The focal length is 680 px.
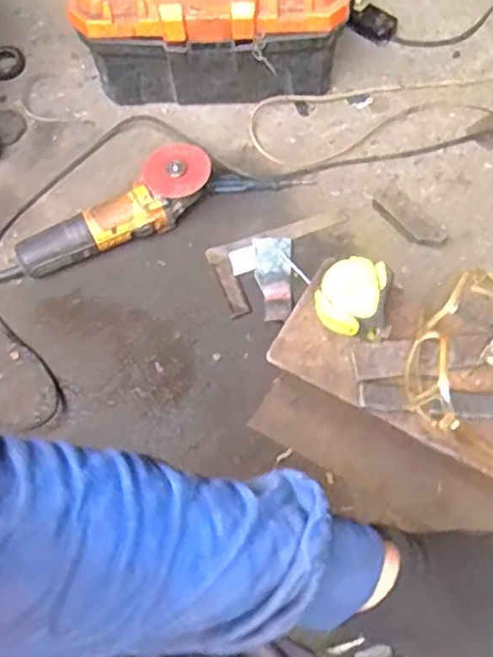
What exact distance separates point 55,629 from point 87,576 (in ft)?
0.106

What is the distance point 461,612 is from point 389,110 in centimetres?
86.7

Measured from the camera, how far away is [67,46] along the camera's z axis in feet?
3.813

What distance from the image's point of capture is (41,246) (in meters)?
0.920

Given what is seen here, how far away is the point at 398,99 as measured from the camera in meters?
1.082

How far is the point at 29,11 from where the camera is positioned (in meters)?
1.230

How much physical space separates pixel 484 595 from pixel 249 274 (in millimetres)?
616

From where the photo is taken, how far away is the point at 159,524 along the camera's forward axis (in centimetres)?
34.4

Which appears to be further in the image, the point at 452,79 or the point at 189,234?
the point at 452,79

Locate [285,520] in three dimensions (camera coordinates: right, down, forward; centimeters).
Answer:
(2.1, 10.5, 37.8)

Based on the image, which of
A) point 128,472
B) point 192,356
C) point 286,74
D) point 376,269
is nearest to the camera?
point 128,472

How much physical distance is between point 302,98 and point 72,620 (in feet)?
2.994

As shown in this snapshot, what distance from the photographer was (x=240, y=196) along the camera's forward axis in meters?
0.993

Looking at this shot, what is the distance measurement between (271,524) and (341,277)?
274mm

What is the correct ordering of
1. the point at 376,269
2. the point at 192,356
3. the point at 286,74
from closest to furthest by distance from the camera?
the point at 376,269 < the point at 192,356 < the point at 286,74

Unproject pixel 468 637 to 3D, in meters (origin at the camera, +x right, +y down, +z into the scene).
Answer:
(0.123, 0.170, 0.382)

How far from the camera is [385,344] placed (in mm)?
609

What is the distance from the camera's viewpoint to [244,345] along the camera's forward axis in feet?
2.940

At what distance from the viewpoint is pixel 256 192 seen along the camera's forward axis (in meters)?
0.998

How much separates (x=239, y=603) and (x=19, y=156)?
2.898 ft

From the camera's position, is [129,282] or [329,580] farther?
[129,282]

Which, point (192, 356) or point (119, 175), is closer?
point (192, 356)

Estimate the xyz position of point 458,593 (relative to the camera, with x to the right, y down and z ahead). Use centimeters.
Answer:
(11.7, 14.6, 38.0)
